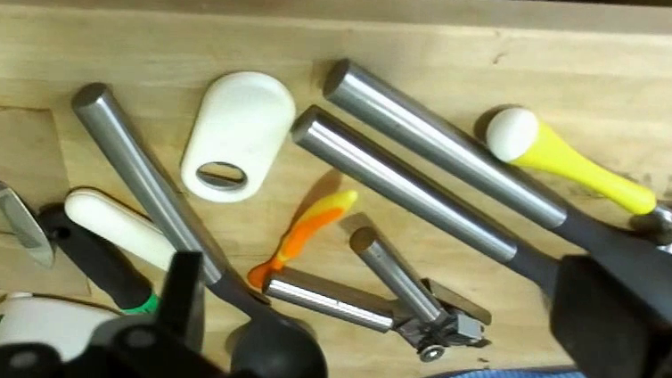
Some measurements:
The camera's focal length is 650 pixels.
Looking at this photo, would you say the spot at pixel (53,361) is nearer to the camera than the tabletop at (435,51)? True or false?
True
